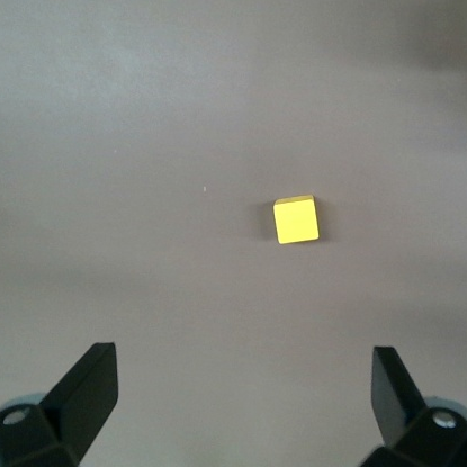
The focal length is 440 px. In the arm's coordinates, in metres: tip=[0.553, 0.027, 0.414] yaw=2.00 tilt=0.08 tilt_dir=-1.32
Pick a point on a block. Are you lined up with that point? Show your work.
Block: at (296, 219)
Spot straight below the gripper: (288, 216)
Error right in the image ≈ 0.009 m
Error up in the image ≈ -0.004 m
Image right, in the arm's axes = (cos(yaw), sin(yaw)) = (cos(2.00), sin(2.00)) = (-0.416, 0.909)
Image up, in the arm's axes = (-sin(yaw), cos(yaw)) = (-0.909, -0.416)
Move = error right × image right + error up × image up = 0.009 × (-0.416, 0.909) + (-0.004) × (-0.909, -0.416) = (0.000, 0.010) m
New position = tip + move = (0.553, 0.027) + (0.000, 0.010) = (0.553, 0.037) m
Distance to move = √(0.000² + 0.010²) = 0.010 m
Lined up (within 0.02 m)? 0.010 < 0.02, so yes
